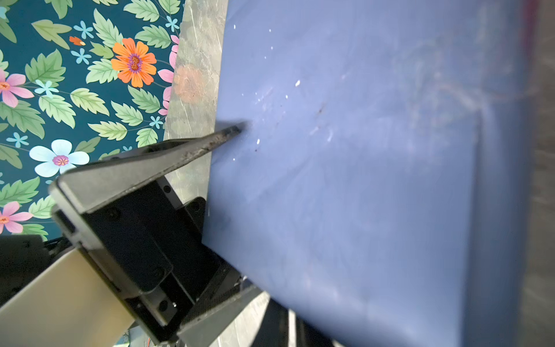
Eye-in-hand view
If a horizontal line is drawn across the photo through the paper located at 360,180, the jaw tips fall below it.
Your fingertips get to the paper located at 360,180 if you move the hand 1.9cm to the right, 6.2cm up and 1.8cm back.
